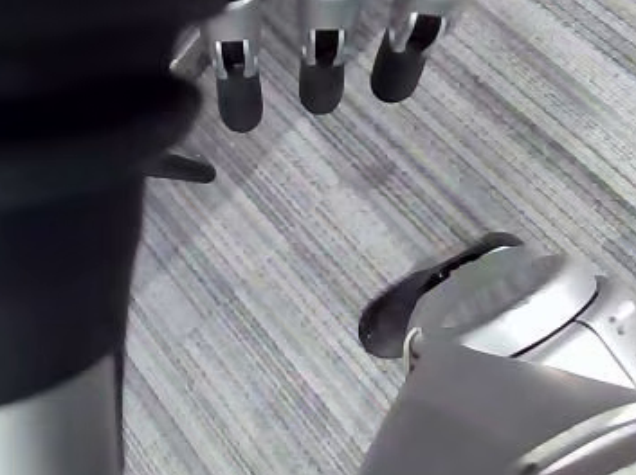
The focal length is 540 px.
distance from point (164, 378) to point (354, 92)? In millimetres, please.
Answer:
454 millimetres
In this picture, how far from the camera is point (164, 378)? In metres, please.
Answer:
0.737 metres
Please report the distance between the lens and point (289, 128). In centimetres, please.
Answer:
69.0 centimetres
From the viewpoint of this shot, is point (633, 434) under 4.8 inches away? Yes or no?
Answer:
No
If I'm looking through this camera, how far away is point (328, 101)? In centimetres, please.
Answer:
20.6 centimetres
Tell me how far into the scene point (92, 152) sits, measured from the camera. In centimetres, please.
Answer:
5.8 centimetres
